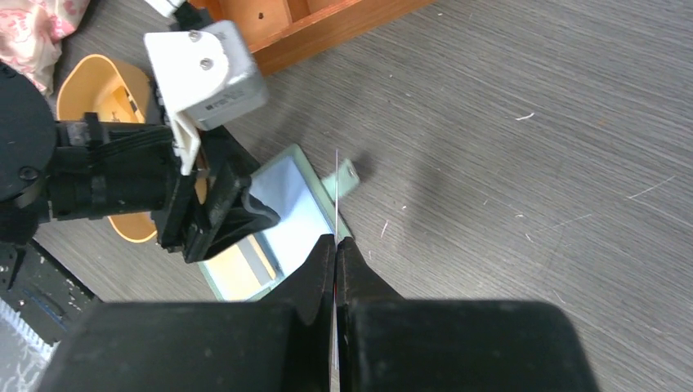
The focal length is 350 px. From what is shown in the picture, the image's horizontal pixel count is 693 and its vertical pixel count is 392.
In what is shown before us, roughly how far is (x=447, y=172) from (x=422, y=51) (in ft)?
0.32

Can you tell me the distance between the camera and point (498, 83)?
0.852ft

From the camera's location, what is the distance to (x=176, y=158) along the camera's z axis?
19.7cm

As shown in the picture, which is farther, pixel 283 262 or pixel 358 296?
pixel 283 262

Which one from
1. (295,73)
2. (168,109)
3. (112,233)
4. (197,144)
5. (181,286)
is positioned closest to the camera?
(168,109)

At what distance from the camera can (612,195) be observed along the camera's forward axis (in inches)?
9.47

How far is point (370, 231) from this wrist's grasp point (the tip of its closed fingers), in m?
0.16

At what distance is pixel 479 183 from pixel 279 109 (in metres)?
0.18

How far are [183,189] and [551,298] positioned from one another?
265 mm

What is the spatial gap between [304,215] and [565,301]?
8.53 inches

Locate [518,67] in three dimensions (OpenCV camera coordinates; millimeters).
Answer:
(128, -97, 254)

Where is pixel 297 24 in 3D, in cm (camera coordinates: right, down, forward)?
(-3.3, -13.0, 26.0)

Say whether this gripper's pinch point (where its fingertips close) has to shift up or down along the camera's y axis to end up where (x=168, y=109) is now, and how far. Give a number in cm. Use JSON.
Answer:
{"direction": "up", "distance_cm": 6.0}

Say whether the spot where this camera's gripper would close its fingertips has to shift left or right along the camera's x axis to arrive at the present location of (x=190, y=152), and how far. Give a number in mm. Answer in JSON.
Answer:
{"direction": "left", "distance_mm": 78}

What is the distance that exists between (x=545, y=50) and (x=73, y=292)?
57.0 cm

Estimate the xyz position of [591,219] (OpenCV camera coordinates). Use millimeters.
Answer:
(175, 13, 246)

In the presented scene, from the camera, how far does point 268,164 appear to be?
331mm

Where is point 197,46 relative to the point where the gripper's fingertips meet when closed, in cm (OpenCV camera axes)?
(-6.4, -8.9, 1.3)

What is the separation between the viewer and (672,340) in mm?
236

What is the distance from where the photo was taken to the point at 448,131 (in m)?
0.28

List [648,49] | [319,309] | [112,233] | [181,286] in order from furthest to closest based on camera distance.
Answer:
1. [112,233]
2. [181,286]
3. [648,49]
4. [319,309]

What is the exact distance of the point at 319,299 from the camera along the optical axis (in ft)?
0.26

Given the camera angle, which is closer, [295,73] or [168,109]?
[168,109]

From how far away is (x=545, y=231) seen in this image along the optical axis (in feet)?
0.84

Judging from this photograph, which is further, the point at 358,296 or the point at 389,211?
the point at 389,211

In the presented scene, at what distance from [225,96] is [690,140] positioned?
0.933ft

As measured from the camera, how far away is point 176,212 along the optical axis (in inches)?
8.57
